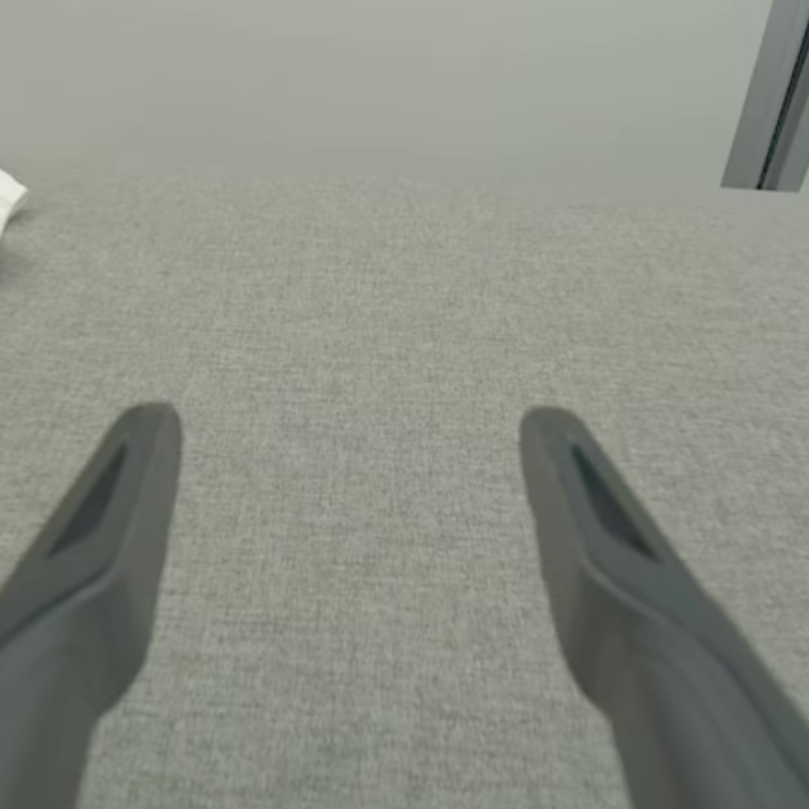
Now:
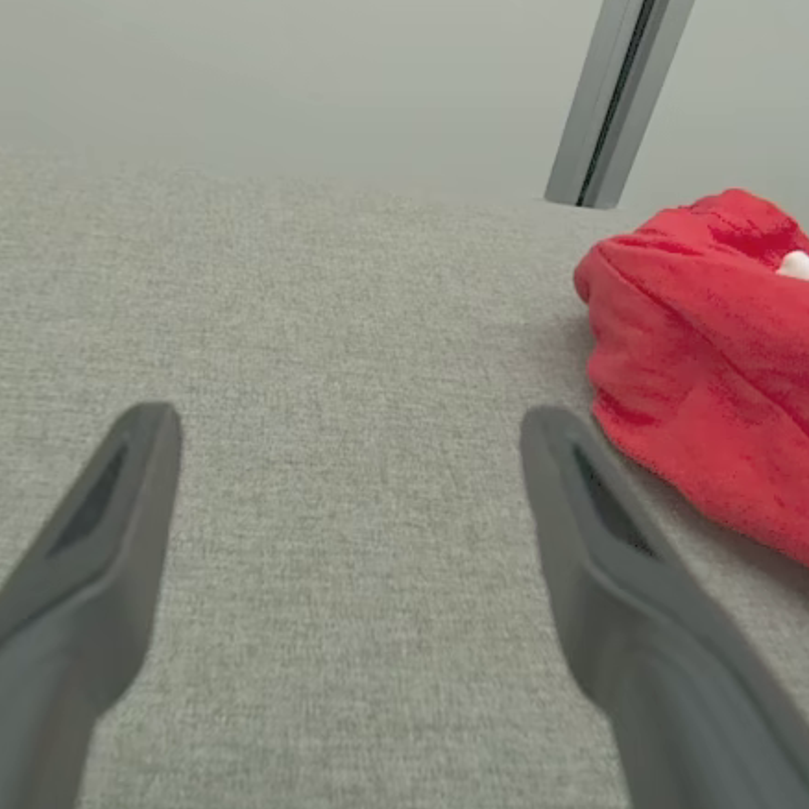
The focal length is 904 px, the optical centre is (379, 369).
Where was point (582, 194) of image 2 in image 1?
[763, 177]
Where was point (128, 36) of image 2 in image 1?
[303, 59]
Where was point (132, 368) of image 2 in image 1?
[372, 361]
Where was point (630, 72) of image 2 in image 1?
[808, 53]
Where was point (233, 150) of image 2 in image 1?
[405, 161]
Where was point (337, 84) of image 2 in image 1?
[504, 88]
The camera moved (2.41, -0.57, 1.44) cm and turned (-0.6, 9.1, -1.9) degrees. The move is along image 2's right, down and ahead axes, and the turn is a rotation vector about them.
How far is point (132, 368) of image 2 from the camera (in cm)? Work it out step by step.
Match in image 1: (372, 361)
Lens distortion: small
With the camera's turn undone = (372, 361) rotated by (0.6, -9.1, 1.9) degrees = (227, 349)
Parallax in x = 227 - 132 = 95 px
Pixels from centre = 227 - 379 = -152 px
Depth = (focal length × move right - pixels from centre × move ahead) / parallax = (904 × 2.41 - (-152) × 1.44) / 95 = (2178.64 - (-218.88)) / 95 = 2397.52 / 95 = 25.2 cm
